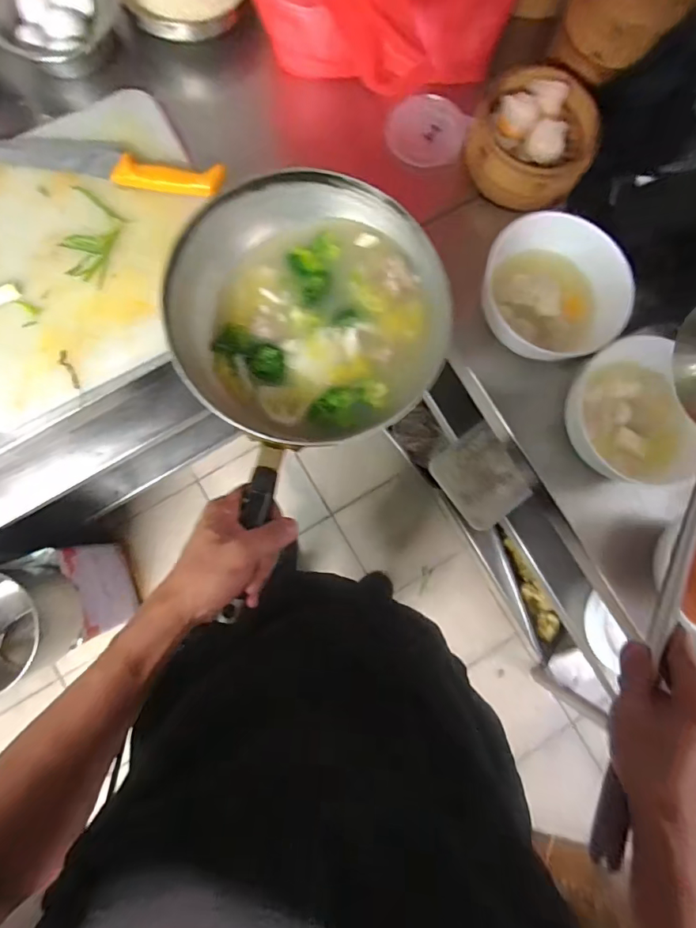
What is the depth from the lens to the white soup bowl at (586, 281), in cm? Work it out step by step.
Edges: (482, 286), (635, 286)
True size parallel to the image plane ≈ 19.7 cm
Size in pixels = 635 − 482 = 153 px
Focal length ≈ 470 px
Depth = focal length × true size / size in pixels = 470 × 19.7 / 153 = 60.5 cm
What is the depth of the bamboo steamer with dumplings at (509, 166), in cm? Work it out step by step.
Edges: (530, 66), (530, 212)
True size parallel to the image plane ≈ 20.0 cm
Size in pixels = 212 − 66 = 146 px
Depth = focal length × true size / size in pixels = 470 × 20.0 / 146 = 64.4 cm
